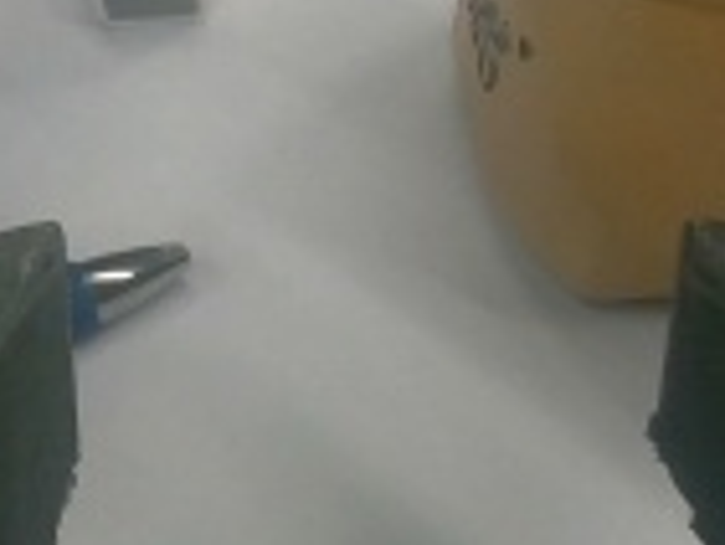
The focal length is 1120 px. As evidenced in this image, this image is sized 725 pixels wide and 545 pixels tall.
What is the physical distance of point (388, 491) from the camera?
0.493 ft

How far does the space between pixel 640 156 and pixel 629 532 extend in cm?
4.9

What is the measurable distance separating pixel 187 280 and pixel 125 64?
5.0 cm

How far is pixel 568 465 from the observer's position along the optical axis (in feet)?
0.502

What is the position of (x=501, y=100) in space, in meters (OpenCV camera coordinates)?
(0.019, -0.023, 0.155)

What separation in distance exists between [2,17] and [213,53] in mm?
41

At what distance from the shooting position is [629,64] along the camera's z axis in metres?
0.130

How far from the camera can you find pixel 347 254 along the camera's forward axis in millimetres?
174

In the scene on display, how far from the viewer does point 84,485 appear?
150 millimetres

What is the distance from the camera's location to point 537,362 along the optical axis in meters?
0.163

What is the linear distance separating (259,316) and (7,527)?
0.289ft

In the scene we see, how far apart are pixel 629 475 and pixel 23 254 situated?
91mm

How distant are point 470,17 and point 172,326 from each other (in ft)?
0.204

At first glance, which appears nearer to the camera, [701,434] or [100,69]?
[701,434]

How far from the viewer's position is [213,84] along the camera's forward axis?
0.196 m

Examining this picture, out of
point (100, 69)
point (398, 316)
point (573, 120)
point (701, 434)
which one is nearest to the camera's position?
point (701, 434)

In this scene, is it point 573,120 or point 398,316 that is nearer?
point 573,120

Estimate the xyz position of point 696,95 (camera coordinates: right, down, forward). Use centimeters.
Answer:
(3.8, -2.0, 13.0)

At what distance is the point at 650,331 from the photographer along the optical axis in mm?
166

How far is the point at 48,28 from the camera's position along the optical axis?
204 millimetres

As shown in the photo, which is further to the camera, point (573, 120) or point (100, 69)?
point (100, 69)

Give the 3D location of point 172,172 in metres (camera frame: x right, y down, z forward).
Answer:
(-0.032, -0.016, 0.183)

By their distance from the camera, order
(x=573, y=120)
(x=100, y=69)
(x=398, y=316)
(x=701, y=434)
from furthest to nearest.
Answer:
(x=100, y=69) → (x=398, y=316) → (x=573, y=120) → (x=701, y=434)
